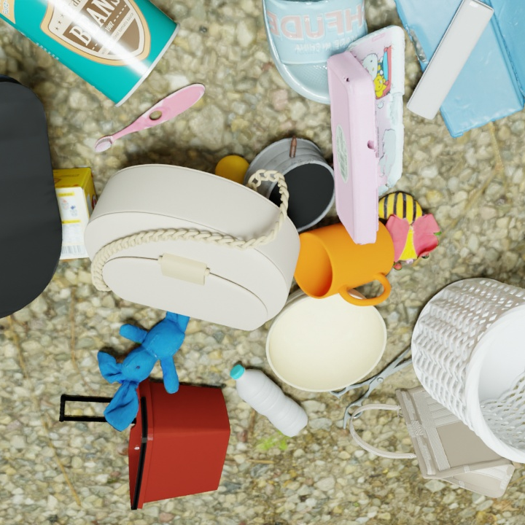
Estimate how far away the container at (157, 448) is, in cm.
86.1
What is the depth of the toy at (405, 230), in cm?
82.2
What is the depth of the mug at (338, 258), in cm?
77.0
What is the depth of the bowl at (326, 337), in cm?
84.9
